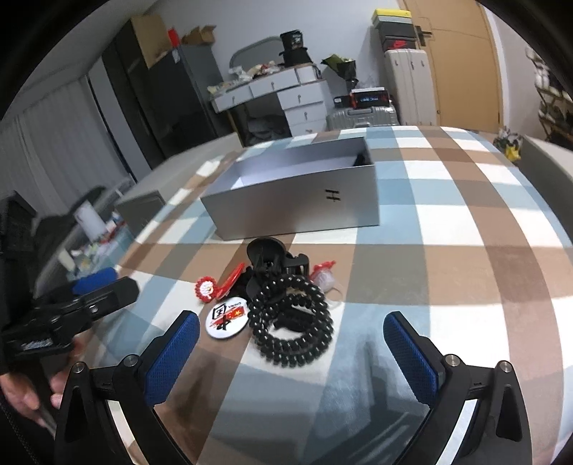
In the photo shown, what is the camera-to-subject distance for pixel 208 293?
19.4cm

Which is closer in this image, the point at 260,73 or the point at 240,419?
the point at 240,419

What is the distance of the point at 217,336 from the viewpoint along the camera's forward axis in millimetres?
158

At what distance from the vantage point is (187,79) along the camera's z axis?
4.505 ft

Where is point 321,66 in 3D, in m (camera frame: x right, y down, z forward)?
(0.247, -1.588, 1.426)

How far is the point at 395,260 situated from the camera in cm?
17.2

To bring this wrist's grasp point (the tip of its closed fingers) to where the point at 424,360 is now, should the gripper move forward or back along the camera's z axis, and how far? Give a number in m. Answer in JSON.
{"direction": "back", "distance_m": 0.063}

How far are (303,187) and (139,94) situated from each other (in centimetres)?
279.0

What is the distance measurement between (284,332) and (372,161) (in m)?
0.16

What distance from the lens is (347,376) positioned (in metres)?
0.12

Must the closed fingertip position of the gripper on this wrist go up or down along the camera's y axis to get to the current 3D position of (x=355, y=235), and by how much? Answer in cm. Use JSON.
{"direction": "up", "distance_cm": 4.9}

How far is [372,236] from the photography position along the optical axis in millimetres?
200

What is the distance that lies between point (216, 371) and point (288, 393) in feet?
0.20

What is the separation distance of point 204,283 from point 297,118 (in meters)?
1.71

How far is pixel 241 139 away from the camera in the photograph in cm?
191.5

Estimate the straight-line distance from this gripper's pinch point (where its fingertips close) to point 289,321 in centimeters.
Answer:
2.5

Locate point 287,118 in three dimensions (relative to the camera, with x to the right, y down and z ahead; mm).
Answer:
(-46, -1049, 1557)

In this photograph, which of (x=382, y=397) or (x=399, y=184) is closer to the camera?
(x=382, y=397)

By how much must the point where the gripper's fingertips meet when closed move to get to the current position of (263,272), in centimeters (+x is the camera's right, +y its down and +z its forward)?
(-2.1, -2.0, 2.1)

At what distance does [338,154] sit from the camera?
0.26m

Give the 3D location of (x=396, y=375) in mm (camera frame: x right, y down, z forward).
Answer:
(63, 77, 108)

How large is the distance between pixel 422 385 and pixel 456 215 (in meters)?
0.19

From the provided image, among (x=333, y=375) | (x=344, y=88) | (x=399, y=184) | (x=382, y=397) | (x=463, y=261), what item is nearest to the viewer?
(x=382, y=397)

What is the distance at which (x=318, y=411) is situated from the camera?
0.10 m

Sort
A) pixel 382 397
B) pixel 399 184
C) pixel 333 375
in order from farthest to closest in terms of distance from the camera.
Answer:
pixel 399 184, pixel 333 375, pixel 382 397

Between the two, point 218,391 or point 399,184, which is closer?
point 218,391

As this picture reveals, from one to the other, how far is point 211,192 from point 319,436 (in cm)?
25.6
